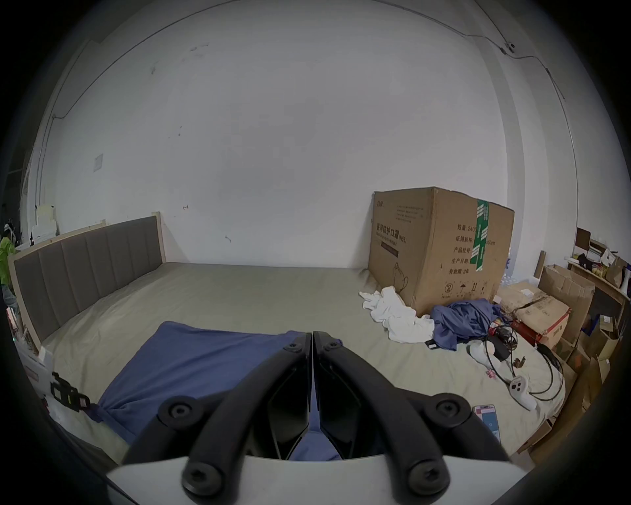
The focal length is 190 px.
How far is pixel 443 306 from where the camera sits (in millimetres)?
552

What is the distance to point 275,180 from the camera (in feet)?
3.46

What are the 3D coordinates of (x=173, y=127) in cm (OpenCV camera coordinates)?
(-104.3, -92.2, 89.7)

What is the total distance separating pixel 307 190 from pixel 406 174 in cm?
65.3

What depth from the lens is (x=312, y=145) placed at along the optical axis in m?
1.00

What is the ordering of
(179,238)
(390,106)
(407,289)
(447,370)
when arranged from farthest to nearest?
(179,238) > (390,106) > (407,289) > (447,370)

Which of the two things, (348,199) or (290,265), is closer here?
(348,199)

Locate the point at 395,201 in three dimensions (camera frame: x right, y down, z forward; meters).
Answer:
(0.371, -0.237, 0.794)

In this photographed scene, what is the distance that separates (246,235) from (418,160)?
4.049 ft

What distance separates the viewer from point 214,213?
1.09m

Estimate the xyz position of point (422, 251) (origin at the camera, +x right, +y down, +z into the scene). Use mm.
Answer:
(369, -6, 580)

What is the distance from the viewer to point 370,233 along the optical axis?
3.795 feet

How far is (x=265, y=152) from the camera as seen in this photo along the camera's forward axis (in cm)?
100.3

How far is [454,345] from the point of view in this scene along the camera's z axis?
0.45m

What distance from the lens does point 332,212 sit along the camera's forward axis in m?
1.12

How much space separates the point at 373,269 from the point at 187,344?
1.00 meters

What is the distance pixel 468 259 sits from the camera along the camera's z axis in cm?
55.8

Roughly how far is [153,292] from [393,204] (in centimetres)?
125.8

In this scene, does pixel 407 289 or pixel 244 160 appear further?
pixel 244 160

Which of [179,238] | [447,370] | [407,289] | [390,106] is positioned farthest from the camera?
[179,238]

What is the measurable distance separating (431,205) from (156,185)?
1.68 meters

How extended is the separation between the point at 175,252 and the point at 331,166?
1.26 meters

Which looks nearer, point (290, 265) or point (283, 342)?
point (283, 342)
